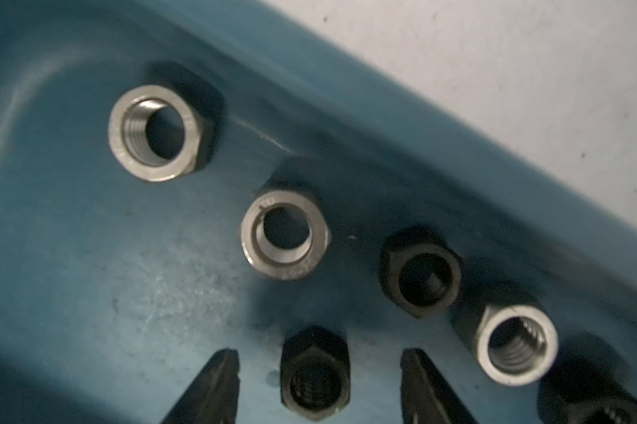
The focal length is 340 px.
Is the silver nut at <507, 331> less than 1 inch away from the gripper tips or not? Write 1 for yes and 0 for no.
0
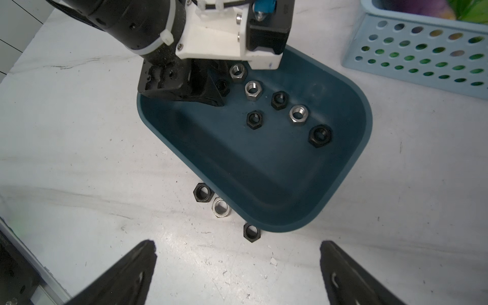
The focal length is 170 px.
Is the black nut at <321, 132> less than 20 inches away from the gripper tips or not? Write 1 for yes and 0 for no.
1
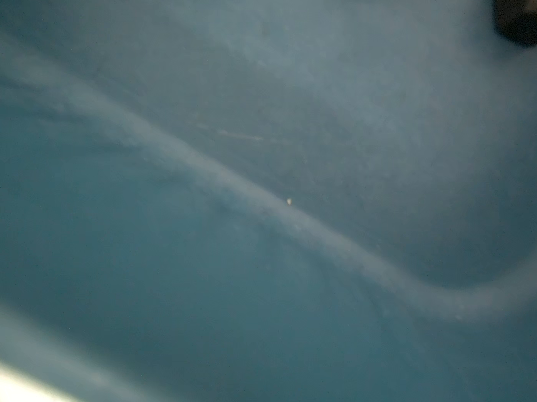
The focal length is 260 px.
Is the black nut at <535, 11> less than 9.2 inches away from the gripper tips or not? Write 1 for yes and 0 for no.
1
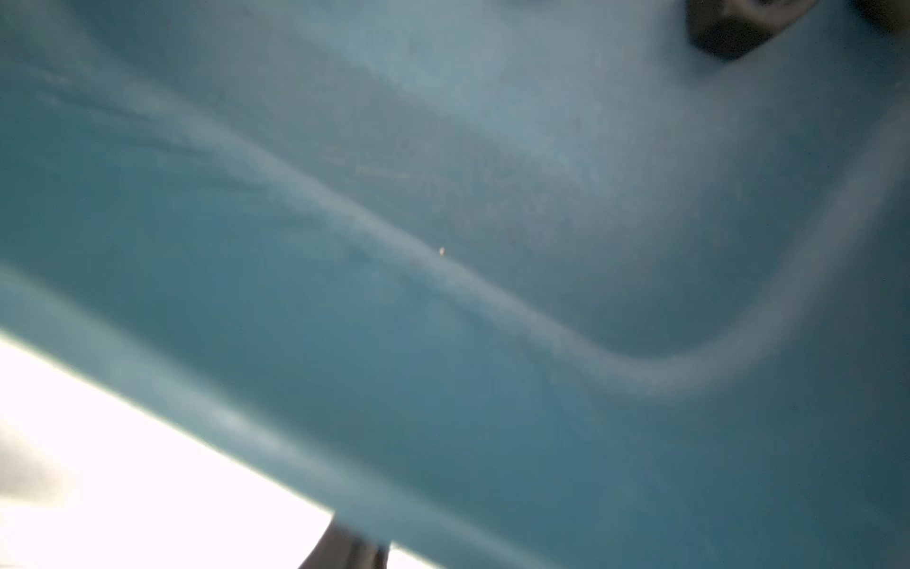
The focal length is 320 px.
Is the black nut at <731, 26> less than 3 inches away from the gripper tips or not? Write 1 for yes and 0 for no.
0
